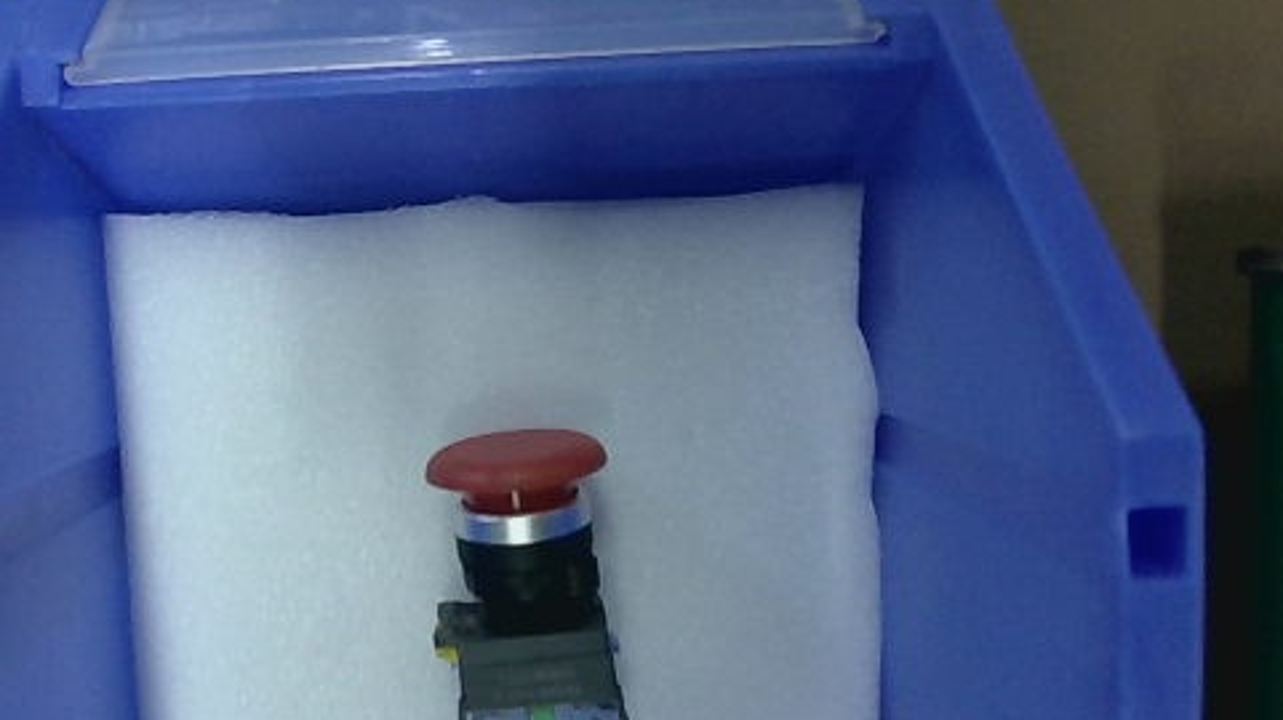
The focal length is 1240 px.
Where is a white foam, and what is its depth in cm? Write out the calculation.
Pixel: (305, 358)
Edge pixels: (139, 634), (875, 605)
Apparent span = √((875 − 139)² + (634 − 605)²) = 737 px
Real span ≈ 17.1 cm
Depth = focal length × real span / apparent span = 1240 × 17.1 / 737 = 28.8 cm
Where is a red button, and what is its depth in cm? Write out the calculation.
Pixel: (505, 473)
Edge pixels: (425, 472), (590, 472)
Apparent span = 590 − 425 = 165 px
Real span ≈ 3.4 cm
Depth = focal length × real span / apparent span = 1240 × 3.4 / 165 = 25.6 cm
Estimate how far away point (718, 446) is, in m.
0.28
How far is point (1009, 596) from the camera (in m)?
0.21
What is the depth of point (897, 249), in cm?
25.9
